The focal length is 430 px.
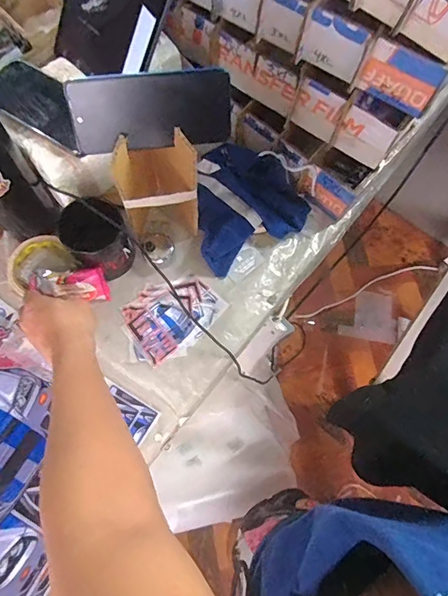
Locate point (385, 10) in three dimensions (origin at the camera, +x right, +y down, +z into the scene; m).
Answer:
(0.169, -0.301, 0.449)

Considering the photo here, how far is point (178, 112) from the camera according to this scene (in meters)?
0.468

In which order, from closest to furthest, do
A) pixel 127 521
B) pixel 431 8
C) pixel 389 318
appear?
pixel 127 521, pixel 431 8, pixel 389 318

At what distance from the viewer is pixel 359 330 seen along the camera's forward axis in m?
1.401

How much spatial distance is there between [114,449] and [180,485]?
1.908 feet

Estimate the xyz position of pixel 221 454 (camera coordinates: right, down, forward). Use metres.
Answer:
(-0.006, 0.327, 0.896)

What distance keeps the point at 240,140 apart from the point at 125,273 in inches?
10.97

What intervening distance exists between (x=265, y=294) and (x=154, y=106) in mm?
285

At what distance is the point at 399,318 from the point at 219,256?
99.1cm

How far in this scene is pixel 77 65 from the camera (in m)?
0.594

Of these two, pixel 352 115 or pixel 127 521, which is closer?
pixel 127 521

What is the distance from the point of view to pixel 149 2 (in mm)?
509

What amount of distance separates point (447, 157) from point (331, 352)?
25.95 inches

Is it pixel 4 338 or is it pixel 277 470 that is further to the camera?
pixel 277 470

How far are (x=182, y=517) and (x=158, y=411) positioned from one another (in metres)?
0.296

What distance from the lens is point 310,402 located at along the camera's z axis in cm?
132.0

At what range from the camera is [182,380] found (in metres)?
0.577

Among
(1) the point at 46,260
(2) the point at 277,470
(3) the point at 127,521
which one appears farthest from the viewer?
(2) the point at 277,470

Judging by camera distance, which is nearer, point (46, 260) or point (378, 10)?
point (378, 10)

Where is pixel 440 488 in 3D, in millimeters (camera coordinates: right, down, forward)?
(231, 204, 458)

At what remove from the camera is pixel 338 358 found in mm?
1377

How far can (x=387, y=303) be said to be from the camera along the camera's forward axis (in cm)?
143.4

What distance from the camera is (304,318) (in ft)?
4.575
